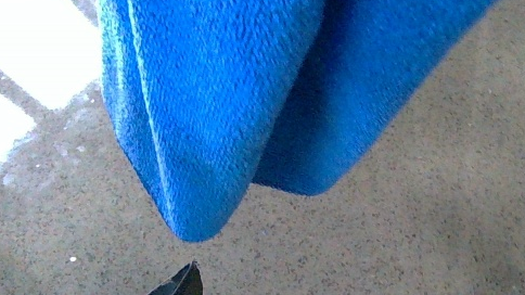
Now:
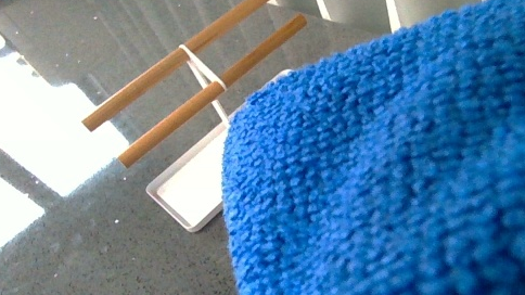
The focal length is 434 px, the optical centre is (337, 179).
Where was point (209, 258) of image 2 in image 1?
hidden
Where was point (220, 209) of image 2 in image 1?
hidden
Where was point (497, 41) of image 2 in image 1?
out of view
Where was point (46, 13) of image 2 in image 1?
out of view
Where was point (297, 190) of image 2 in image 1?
out of view
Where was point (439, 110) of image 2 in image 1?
out of view
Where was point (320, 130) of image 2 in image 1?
out of view
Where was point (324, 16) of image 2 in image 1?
out of view
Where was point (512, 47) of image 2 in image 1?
out of view
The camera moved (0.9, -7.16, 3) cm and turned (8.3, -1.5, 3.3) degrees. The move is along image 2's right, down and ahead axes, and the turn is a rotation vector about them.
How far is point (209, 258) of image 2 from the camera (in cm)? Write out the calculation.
Same point in image 1: hidden, so can't triangulate
Estimated depth ~ 43.0 cm
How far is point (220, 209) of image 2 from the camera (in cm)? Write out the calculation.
Same point in image 1: hidden, so can't triangulate
Estimated depth ~ 46.7 cm
